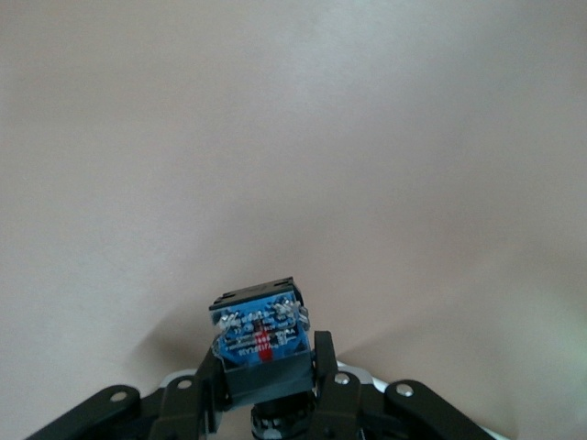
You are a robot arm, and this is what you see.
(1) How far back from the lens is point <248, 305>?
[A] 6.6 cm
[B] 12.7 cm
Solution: B
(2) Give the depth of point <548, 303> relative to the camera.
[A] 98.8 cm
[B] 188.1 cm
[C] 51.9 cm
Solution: C
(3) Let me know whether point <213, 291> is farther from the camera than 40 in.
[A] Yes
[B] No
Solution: B
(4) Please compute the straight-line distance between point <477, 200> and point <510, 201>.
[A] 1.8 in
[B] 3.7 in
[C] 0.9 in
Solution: A
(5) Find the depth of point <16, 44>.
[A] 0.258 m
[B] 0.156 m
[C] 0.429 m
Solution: C
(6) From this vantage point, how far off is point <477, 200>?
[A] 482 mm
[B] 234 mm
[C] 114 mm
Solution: A
